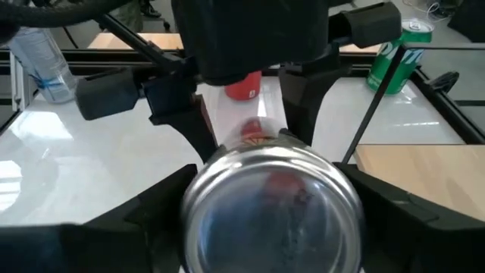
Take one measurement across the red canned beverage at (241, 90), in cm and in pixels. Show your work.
Real size ~ 6.0 cm
Opposite edges: (229, 97), (260, 81)
Size in the image = sqrt((260 - 229)**2 + (97 - 81)**2) = 35 px
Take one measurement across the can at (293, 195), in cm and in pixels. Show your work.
Real size ~ 5.1 cm
Opposite edges: (184, 195), (357, 195)
Size in the image = 357 - 184 = 173 px
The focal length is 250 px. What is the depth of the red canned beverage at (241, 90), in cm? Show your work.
Depth = focal length * real size / size in the image = 250 * 6.0 / 35 = 42.9 cm
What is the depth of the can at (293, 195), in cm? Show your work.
Depth = focal length * real size / size in the image = 250 * 5.1 / 173 = 7.4 cm
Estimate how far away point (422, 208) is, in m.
0.067
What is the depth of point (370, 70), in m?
0.467
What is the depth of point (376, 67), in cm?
44.9
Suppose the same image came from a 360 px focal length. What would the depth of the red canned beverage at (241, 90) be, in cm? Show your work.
Depth = focal length * real size / size in the image = 360 * 6.0 / 35 = 61.7 cm
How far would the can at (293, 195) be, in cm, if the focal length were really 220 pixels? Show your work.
Depth = focal length * real size / size in the image = 220 * 5.1 / 173 = 6.5 cm
